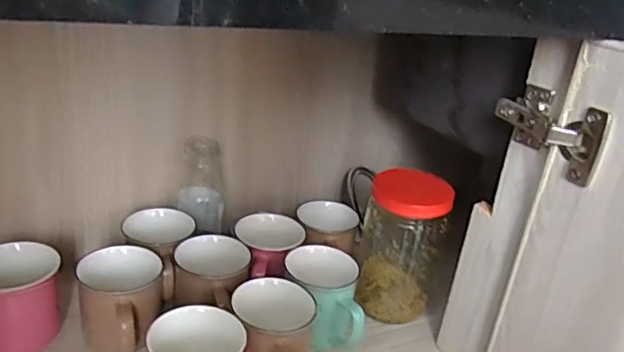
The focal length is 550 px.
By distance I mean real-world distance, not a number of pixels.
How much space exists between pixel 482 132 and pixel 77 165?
18.67 inches

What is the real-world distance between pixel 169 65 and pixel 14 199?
240 millimetres

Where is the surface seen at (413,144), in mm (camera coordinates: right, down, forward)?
(164, -52, 894)

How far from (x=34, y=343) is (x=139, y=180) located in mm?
233

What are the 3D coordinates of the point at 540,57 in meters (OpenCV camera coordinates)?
(0.202, -0.104, 0.485)

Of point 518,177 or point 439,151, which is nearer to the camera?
point 518,177

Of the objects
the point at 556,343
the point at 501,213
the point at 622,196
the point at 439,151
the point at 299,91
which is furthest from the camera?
the point at 439,151

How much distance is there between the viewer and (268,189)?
31.80 inches

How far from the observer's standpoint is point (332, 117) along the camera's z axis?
0.822 m

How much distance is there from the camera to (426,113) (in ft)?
2.188

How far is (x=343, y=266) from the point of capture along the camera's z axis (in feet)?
2.094

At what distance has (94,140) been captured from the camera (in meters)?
0.657

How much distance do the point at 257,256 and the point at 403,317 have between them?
19.6 centimetres

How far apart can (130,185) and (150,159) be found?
0.046 metres

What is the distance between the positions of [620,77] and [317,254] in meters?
0.357

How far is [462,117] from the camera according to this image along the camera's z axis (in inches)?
24.41

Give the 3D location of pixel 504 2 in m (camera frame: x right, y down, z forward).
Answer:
(0.123, -0.111, 0.353)

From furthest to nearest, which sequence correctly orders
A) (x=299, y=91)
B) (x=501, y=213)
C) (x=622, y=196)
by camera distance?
1. (x=299, y=91)
2. (x=501, y=213)
3. (x=622, y=196)

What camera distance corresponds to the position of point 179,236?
661 mm

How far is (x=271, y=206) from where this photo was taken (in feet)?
2.695

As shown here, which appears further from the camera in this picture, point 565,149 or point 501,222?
point 501,222

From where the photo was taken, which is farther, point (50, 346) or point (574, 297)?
point (50, 346)

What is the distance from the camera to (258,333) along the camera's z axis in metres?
0.527
